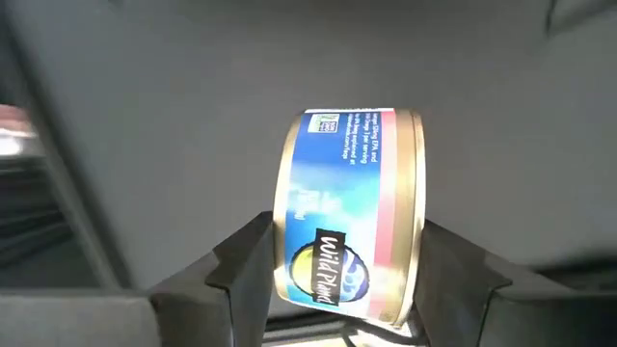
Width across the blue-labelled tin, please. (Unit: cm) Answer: 4.4 cm
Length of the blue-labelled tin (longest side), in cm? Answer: 6.8 cm
